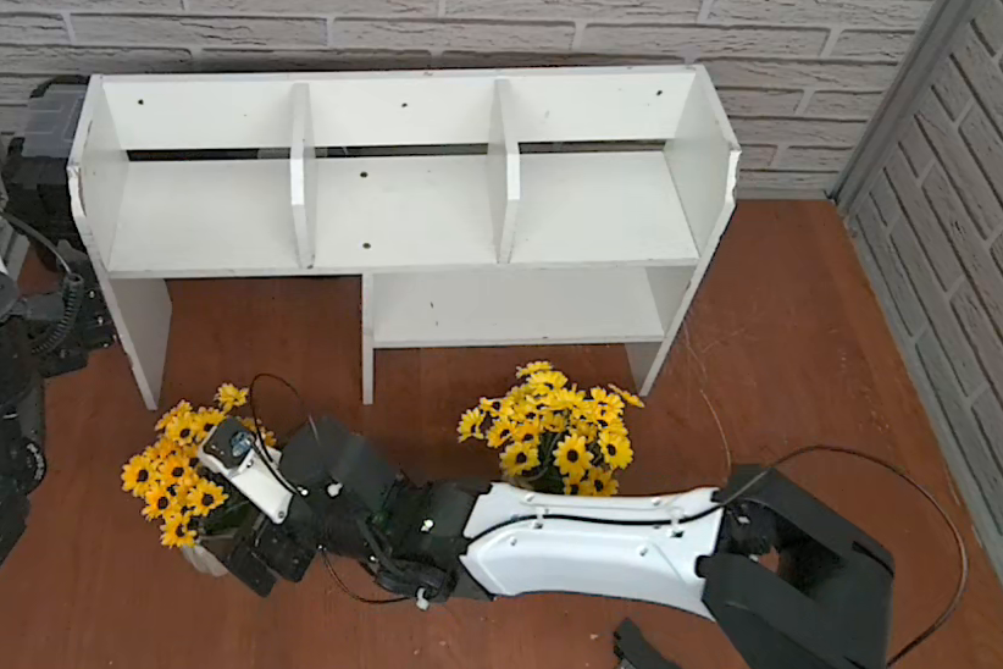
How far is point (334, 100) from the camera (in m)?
0.84
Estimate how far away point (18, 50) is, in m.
1.12
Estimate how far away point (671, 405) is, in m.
1.03
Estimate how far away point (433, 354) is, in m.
1.07
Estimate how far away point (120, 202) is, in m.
0.88
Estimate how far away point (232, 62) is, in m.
1.12
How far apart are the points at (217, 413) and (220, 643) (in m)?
0.23
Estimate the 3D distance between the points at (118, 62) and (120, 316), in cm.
41.4
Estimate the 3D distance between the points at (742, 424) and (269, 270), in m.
0.57
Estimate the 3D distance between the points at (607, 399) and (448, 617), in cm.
26.6
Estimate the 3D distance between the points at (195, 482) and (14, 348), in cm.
39.1
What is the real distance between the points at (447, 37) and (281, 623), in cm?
70.3
